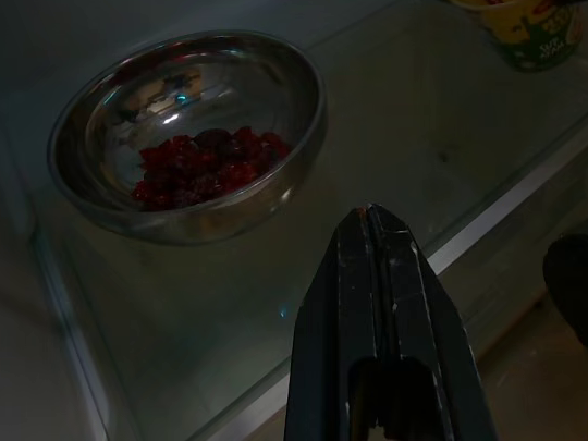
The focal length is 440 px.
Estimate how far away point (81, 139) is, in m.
0.274
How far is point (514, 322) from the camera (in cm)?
53.7
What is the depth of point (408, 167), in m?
0.336
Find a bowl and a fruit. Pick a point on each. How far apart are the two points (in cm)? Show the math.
Bowl: pixel (231, 81), depth ~ 32.3 cm
Fruit: pixel (190, 171), depth ~ 29.8 cm
Offset across the image ~ 7.1 cm
Depth offset = 32.3 - 29.8 = 2.5 cm
Distance = sqrt(offset across the image**2 + depth offset**2) = sqrt(7.1**2 + 2.5**2) = 7.5 cm
